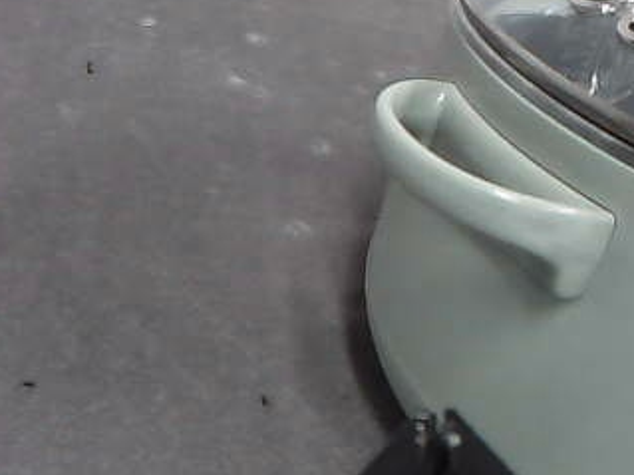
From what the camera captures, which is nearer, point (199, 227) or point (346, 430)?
point (346, 430)

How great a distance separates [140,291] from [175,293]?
0.013 meters

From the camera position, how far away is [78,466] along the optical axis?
277 mm

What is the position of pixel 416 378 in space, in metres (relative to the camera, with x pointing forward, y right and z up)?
(0.273, 0.030, -0.043)

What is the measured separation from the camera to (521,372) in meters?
0.234

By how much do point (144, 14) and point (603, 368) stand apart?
439 mm

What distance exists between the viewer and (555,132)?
21.3 centimetres

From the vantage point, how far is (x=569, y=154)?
21.0cm

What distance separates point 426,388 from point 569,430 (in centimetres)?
5.4

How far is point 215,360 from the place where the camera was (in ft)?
1.066

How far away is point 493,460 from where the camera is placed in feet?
0.359

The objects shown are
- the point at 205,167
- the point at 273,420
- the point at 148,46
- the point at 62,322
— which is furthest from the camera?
the point at 148,46

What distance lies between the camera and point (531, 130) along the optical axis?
0.220m

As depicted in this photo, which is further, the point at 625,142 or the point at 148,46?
the point at 148,46

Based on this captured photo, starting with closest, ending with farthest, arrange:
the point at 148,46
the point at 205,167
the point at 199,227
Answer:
the point at 199,227
the point at 205,167
the point at 148,46

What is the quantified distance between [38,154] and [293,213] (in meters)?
0.113

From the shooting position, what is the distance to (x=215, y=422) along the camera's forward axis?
30.0 centimetres

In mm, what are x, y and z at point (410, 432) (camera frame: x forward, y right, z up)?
(120, 12, -26)

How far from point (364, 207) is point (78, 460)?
0.638 feet

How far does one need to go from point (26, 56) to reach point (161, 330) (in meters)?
0.229

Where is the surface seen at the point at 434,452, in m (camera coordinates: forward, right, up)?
(0.113, 0.015, -0.027)

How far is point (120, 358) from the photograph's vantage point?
31.8 cm

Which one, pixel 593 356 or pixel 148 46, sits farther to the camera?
pixel 148 46
